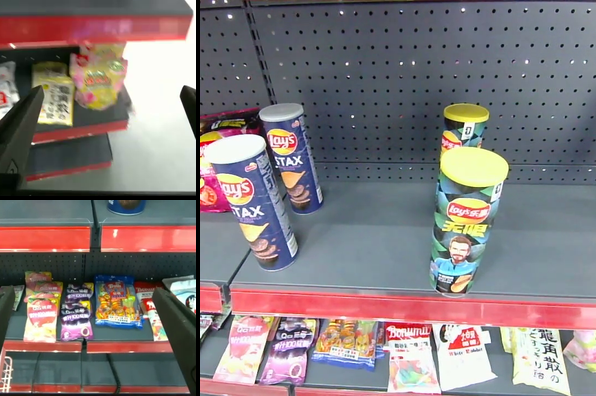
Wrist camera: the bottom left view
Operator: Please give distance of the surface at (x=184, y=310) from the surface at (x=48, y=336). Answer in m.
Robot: 0.535 m
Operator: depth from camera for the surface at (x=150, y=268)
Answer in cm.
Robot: 76.7 cm
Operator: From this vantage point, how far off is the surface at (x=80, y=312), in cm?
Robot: 64.8 cm
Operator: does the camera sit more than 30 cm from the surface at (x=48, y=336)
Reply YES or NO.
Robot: YES
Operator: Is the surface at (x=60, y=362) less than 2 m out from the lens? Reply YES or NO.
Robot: YES
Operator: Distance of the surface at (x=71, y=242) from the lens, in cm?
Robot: 28.0 cm
